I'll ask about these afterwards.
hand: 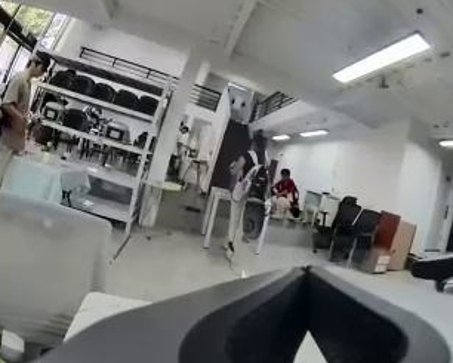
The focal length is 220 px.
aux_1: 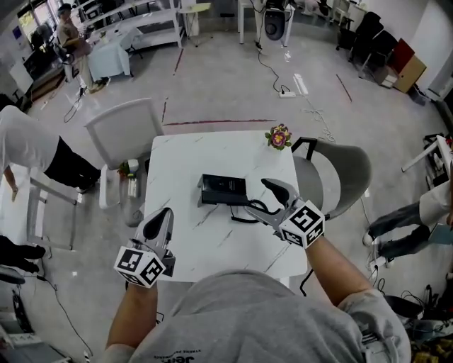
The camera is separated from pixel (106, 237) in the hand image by 0.64 meters.
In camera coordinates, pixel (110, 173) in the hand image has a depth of 2.90 meters.
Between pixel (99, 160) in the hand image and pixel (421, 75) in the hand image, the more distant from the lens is pixel (99, 160) in the hand image.
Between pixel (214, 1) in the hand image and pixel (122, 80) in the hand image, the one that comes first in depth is pixel (214, 1) in the hand image.
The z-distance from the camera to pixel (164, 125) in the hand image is 3.25 meters.
